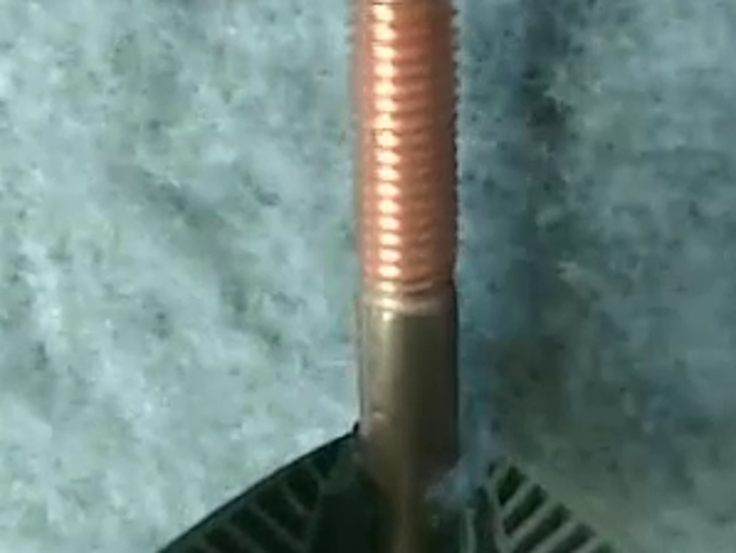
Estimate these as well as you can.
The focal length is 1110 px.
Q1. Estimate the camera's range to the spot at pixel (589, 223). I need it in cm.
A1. The camera is 12 centimetres from the spot at pixel (589, 223).

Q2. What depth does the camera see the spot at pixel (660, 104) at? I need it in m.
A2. 0.11 metres, roughly.

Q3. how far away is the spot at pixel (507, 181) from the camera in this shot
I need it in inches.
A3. It's 5 inches away.

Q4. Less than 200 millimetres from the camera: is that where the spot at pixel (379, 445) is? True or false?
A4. true

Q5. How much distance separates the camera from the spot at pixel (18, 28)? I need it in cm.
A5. It's about 12 centimetres away.

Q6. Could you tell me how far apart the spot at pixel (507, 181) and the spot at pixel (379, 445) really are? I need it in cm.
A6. ~3 centimetres

